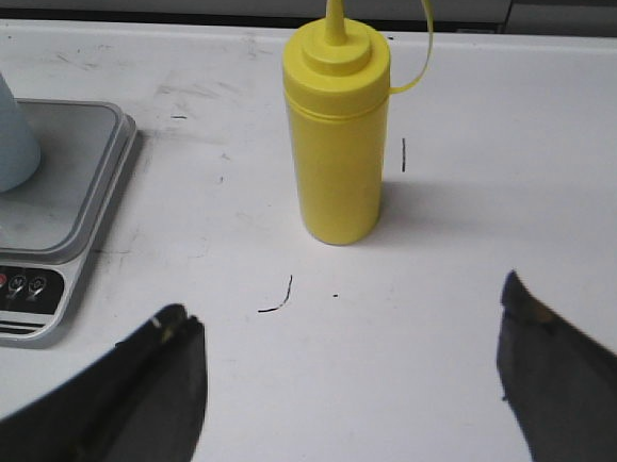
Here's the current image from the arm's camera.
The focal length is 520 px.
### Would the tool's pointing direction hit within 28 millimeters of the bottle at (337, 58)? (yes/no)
No

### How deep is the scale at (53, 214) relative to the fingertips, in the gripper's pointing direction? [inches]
10.0 inches

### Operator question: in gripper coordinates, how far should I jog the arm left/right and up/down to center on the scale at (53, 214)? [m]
0.211 meters to the left and 0.078 meters down

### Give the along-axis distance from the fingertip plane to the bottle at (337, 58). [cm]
18.1 centimeters

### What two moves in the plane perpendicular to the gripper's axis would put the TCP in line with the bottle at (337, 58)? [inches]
0.2 inches to the left and 1.6 inches up

